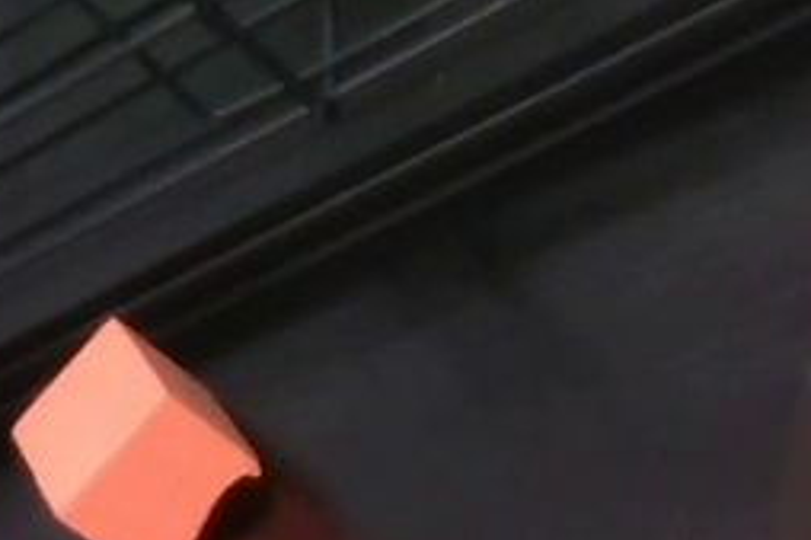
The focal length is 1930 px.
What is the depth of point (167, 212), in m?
0.502
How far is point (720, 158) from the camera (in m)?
0.413
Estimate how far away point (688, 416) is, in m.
0.377
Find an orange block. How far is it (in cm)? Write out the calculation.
Pixel: (132, 448)
Endpoints: (49, 387), (208, 515)
Apparent size = √((208 - 49)² + (515 - 387)²) = 204 px
Real size ≈ 4.9 cm
Distance = focal length × real size / apparent size = 1930 × 4.9 / 204 = 46.4 cm
